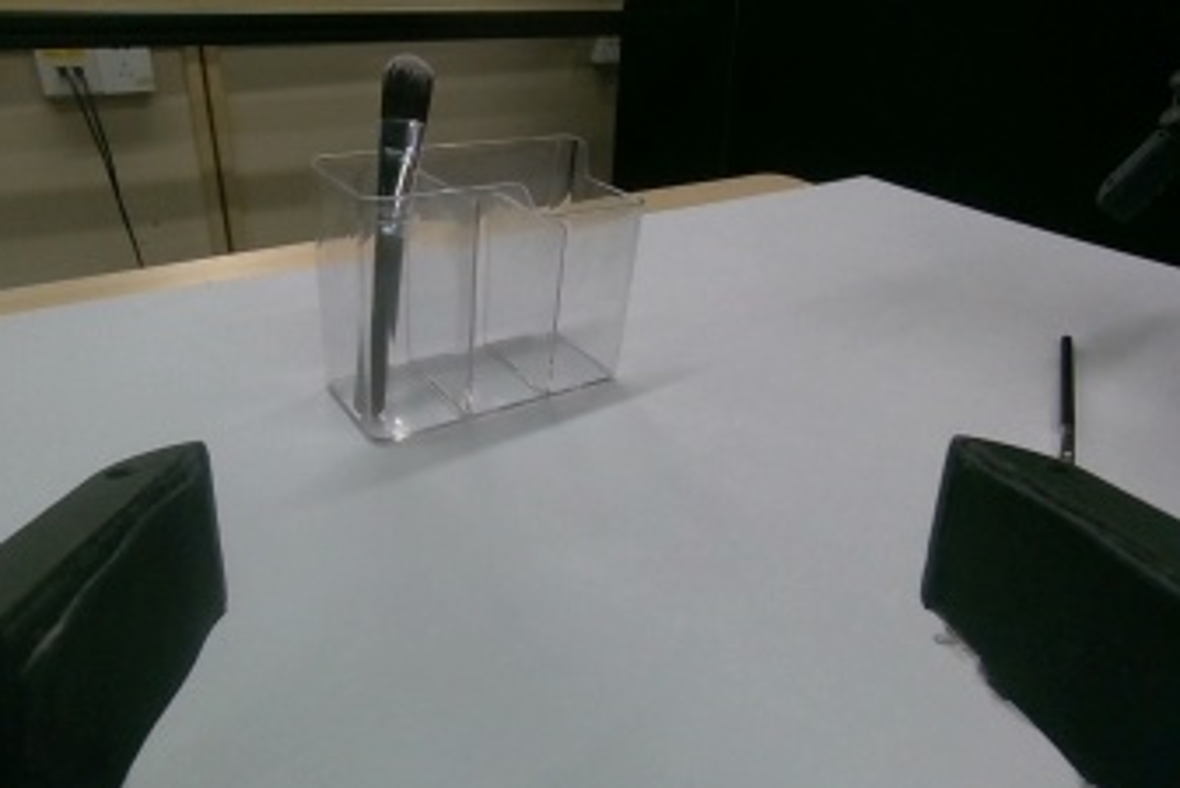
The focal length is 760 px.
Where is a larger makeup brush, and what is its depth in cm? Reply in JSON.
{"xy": [407, 75], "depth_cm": 29.2}
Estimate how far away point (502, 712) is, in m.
0.204
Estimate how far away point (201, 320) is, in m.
0.392
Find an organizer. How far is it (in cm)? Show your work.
Position in the image: (498, 320)
Edges: (323, 300), (630, 275)
Span in the image = √((630 − 323)² + (300 − 275)²) = 308 px
True span ≈ 13.1 cm
Distance = focal length × true span / span in the image = 760 × 13.1 / 308 = 32.3 cm
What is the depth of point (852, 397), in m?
0.360
